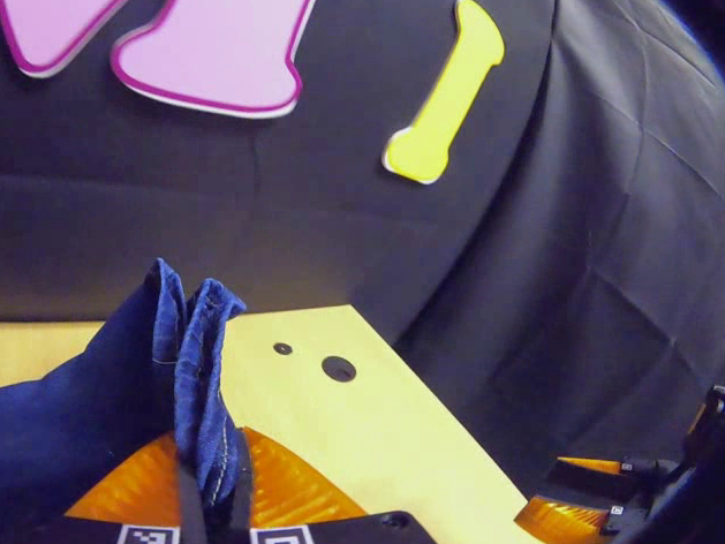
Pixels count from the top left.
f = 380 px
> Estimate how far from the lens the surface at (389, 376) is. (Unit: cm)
57.9 centimetres
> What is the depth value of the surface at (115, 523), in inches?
2.1 inches
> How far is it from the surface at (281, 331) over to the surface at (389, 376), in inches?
7.6 inches
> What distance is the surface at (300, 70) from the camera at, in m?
0.281 metres
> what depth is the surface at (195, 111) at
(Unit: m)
0.250 metres
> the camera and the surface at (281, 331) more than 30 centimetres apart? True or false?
true
